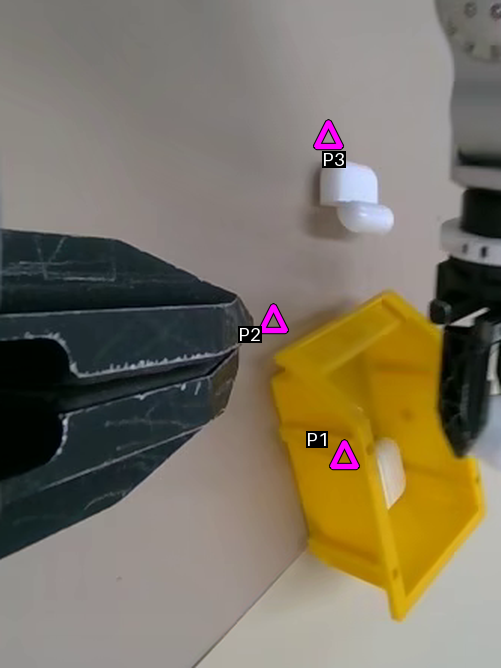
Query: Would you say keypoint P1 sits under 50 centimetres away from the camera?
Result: yep
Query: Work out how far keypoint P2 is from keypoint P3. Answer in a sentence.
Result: The distance from keypoint P2 to keypoint P3 is 13.8 centimetres.
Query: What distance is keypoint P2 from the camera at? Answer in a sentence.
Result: The distance between the lens and keypoint P2 is 38.6 centimetres.
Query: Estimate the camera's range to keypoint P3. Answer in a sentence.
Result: The distance between the camera and keypoint P3 comes out to 41.1 centimetres.
